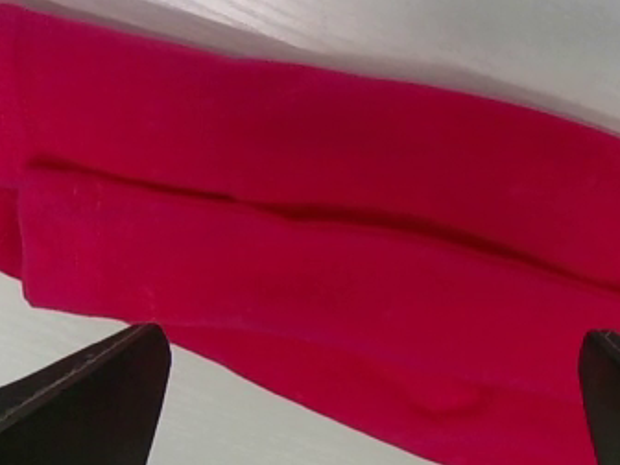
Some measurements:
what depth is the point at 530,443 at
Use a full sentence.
In camera coordinates, the point at 530,443 has a depth of 11.0 in.

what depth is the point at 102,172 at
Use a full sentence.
In camera coordinates, the point at 102,172 has a depth of 9.5 in.

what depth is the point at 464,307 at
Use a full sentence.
In camera coordinates, the point at 464,307 has a depth of 9.8 in.

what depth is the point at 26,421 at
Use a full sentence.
In camera coordinates, the point at 26,421 has a depth of 3.9 in.

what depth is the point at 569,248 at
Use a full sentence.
In camera coordinates, the point at 569,248 has a depth of 9.3 in.

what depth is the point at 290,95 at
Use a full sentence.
In camera coordinates, the point at 290,95 has a depth of 8.8 in.

